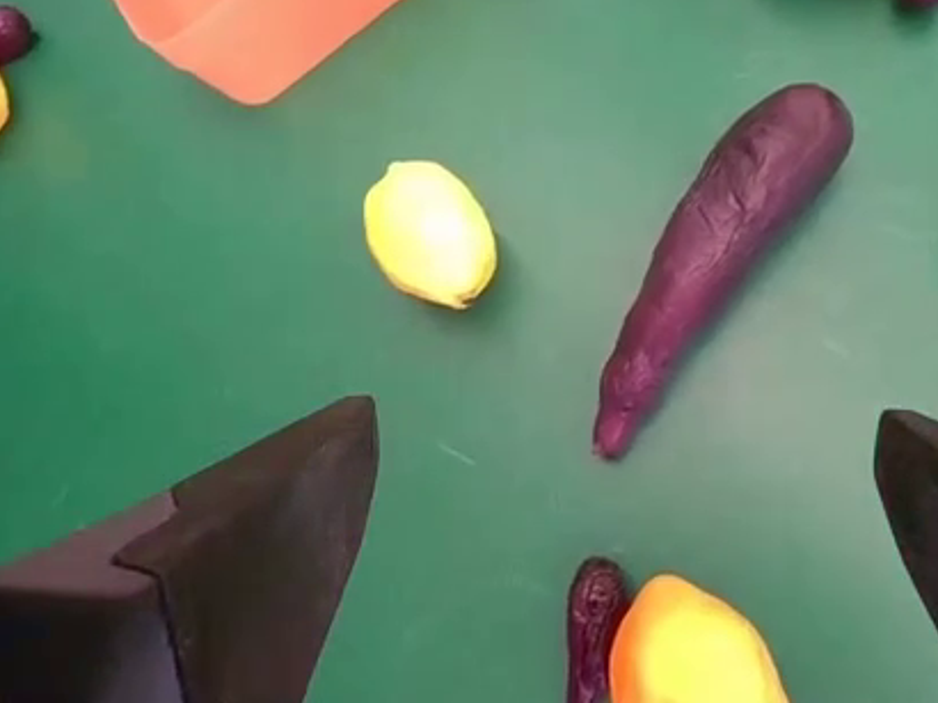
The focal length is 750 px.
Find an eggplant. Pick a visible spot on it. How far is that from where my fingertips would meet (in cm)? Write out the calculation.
Where the fingertips would meet: pixel (638, 431), depth: about 10.9 cm
Eggplant: pixel (778, 154), depth: about 27.6 cm
Ahead = object depth - fingertip depth = 27.6 - 10.9 = 16.7 cm
Right of the fingertips: about 6.8 cm
Down from the fingertips: about -7.4 cm
Total distance = sqrt(ahead^2 + right^2 + down^2) = sqrt(16.7^2 + 6.8^2 + (-7.4)^2) = 19.5 cm
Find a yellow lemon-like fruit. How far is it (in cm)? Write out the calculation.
Pixel: (428, 230)
Edges: (378, 184), (483, 289)
Apparent size = sqrt((483 - 378)^2 + (289 - 184)^2) = 148 px
True size: about 6.2 cm
Depth = focal length * true size / apparent size = 750 * 6.2 / 148 = 31.4 cm
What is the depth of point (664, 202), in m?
0.320
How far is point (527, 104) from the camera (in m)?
0.350
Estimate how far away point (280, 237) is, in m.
0.359
